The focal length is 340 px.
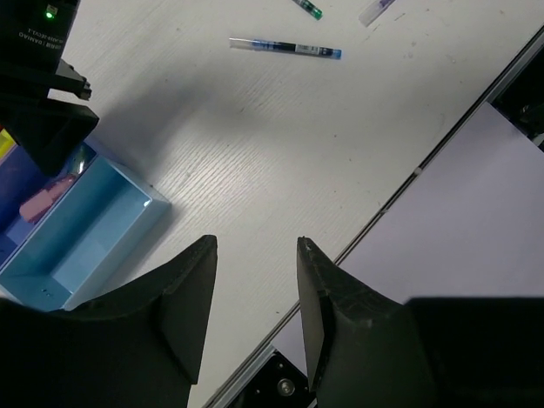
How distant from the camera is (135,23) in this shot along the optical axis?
433 mm

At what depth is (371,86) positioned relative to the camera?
432mm

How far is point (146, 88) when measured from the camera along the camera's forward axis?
0.428 metres

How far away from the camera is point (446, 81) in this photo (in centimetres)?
43.4

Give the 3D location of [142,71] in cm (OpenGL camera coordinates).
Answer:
(-16.4, 16.8, -42.9)

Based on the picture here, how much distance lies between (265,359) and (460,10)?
1.656 feet

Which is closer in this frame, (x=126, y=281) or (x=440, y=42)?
(x=126, y=281)

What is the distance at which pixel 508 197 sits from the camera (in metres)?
0.424

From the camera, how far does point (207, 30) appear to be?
434 mm

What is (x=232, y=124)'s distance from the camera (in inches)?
16.77

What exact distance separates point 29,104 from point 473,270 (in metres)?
0.480

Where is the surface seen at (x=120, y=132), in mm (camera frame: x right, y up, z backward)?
(-189, 89, -423)

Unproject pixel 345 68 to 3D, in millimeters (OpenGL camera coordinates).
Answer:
(93, 172, -433)

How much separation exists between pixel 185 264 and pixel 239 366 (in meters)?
0.349

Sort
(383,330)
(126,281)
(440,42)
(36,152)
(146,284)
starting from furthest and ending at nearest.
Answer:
(440,42) → (126,281) → (36,152) → (146,284) → (383,330)

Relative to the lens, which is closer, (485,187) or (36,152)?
(36,152)

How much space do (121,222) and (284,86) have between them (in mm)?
262

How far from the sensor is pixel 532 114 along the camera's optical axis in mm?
429

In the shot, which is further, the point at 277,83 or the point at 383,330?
the point at 277,83

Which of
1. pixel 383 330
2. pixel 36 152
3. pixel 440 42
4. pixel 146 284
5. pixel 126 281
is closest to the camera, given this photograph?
pixel 383 330

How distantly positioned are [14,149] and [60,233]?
10.1cm

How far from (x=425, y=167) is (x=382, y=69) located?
0.136 m

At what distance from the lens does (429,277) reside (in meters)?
0.414
